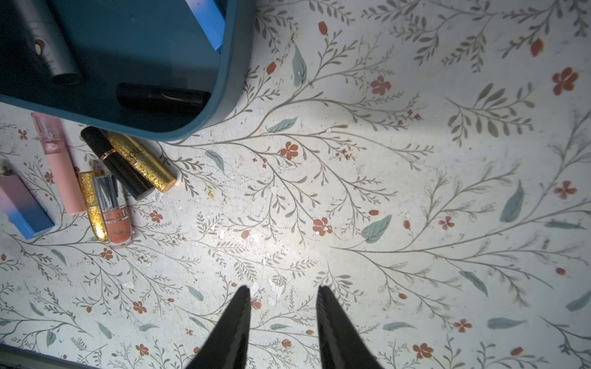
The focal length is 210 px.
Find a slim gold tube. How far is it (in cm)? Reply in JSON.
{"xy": [85, 177], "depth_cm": 21.2}
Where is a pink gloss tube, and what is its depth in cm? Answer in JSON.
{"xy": [48, 124], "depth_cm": 21.1}
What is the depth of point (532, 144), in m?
0.164
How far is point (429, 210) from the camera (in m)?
0.186
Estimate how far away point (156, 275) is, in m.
0.246
